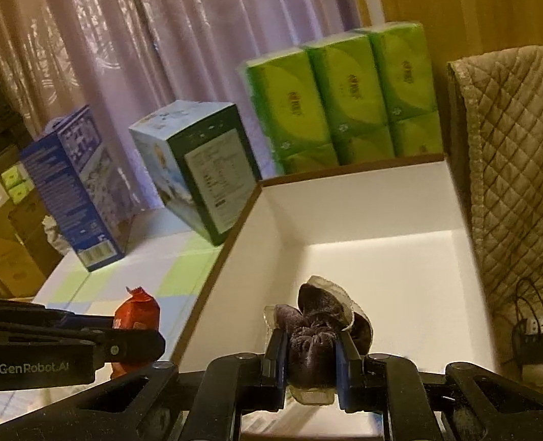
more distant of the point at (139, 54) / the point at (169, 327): The point at (139, 54).
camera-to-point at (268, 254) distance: 504 millimetres.
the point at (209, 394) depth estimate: 75 millimetres.
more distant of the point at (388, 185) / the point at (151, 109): The point at (151, 109).
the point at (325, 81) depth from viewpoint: 468 millimetres.
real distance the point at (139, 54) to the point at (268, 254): 1325 millimetres.
